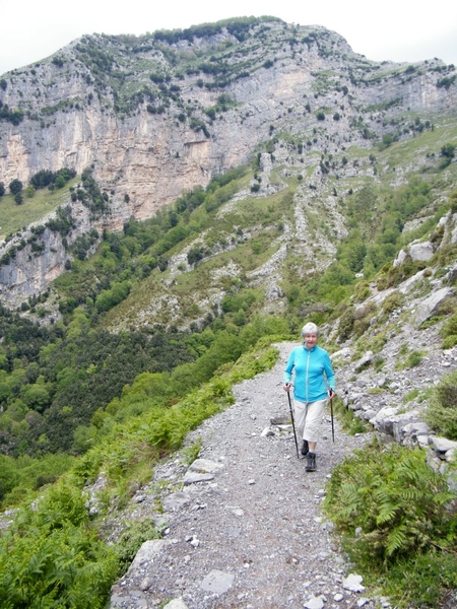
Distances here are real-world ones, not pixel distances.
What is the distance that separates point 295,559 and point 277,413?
7683 mm

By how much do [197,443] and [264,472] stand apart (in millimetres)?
2677

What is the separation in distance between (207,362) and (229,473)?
1421 inches

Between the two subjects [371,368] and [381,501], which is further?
[371,368]

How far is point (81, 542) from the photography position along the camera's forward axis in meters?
5.62

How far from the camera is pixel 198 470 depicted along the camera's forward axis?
7992 mm

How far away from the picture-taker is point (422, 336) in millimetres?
13039

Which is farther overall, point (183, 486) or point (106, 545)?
point (183, 486)

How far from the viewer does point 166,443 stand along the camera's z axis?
988 centimetres

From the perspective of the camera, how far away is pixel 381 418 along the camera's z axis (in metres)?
7.86

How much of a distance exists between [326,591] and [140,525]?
9.98 feet

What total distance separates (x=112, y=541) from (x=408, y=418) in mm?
5370

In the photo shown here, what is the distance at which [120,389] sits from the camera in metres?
70.3

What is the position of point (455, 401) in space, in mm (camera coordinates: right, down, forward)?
(3699, 1580, 6422)

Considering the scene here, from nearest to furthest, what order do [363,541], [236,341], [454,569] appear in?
1. [454,569]
2. [363,541]
3. [236,341]

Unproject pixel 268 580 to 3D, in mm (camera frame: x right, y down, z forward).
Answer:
(466, 3200, 4574)

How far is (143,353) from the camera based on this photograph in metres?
79.8

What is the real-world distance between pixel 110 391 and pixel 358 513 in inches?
2772

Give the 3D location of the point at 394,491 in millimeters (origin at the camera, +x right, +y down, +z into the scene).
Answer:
(1937, 2186, 4598)

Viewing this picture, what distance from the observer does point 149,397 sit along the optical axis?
48.8m

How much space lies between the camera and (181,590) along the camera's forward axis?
15.3ft

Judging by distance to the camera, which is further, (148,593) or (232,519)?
(232,519)

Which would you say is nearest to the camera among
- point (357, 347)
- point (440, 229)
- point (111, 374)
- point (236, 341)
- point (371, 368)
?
point (371, 368)
